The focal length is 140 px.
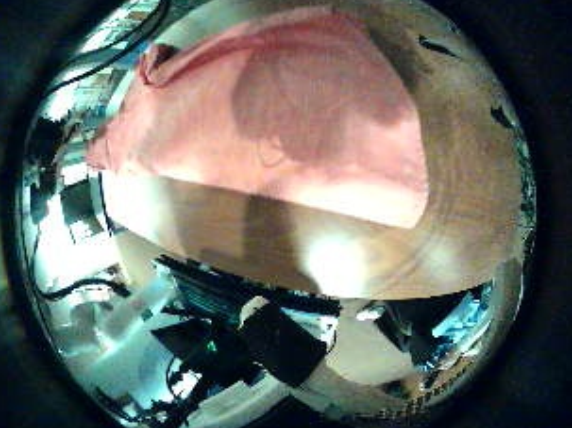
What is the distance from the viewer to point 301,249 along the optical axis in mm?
151

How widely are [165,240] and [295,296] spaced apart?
30.1 centimetres

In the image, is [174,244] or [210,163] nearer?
[210,163]

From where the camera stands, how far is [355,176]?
0.11 m

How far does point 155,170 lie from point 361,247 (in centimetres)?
30.3

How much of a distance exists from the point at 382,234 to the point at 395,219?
0.065 feet

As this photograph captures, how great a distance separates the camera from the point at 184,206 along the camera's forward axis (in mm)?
181

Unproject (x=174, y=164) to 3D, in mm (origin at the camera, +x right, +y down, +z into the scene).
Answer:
(-148, -66, 151)

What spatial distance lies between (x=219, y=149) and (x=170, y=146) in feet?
0.31

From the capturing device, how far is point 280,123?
116 mm

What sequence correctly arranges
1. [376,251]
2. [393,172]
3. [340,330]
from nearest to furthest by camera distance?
[393,172] → [376,251] → [340,330]

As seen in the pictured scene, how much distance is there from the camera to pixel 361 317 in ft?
3.21

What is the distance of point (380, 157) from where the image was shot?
0.331 ft

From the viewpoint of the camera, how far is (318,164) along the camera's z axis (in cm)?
11.5

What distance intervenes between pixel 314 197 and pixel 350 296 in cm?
13.1

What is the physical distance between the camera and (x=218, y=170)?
0.14 metres

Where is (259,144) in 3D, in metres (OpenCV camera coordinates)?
(-0.024, -0.064, 0.121)

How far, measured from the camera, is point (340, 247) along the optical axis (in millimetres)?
139

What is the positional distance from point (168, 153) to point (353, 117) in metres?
0.23

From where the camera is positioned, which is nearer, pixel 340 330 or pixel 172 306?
pixel 172 306

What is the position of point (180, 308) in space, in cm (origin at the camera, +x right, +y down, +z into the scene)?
(-38.4, 35.6, 38.1)

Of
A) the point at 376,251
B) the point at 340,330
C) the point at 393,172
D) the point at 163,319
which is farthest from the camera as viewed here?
the point at 340,330

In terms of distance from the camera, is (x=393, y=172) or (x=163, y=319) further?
(x=163, y=319)
